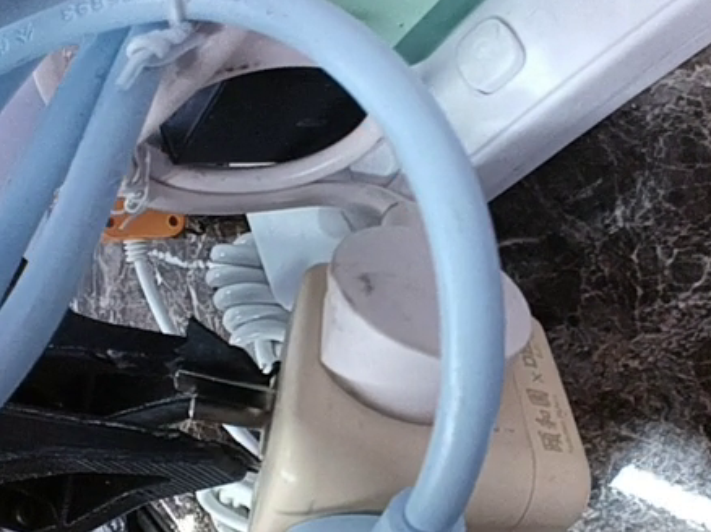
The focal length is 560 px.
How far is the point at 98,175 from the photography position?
0.07 m

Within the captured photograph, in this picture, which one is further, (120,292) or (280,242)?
(120,292)

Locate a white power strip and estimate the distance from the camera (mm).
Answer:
(575, 13), 103 mm

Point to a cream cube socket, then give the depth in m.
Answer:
[413,435], 0.086 m

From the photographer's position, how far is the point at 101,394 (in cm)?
10.5

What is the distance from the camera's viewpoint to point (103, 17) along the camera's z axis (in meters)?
0.07

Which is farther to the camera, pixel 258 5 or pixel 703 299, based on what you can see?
pixel 703 299

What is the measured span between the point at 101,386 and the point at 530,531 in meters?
0.09

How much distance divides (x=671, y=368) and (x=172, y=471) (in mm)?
115

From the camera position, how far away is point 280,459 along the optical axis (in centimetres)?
8.2

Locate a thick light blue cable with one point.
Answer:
(453,240)

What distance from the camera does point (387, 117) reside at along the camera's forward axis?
0.06 meters

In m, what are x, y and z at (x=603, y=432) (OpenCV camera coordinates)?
(0.065, 0.043, 0.131)

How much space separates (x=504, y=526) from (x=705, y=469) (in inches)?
2.63

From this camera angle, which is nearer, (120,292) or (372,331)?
(372,331)

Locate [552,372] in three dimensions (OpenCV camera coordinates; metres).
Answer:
(0.038, 0.020, 0.102)

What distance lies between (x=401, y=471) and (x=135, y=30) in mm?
77

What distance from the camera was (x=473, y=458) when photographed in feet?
0.21

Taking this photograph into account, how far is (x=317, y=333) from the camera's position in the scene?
0.10m

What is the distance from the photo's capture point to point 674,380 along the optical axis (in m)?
0.12
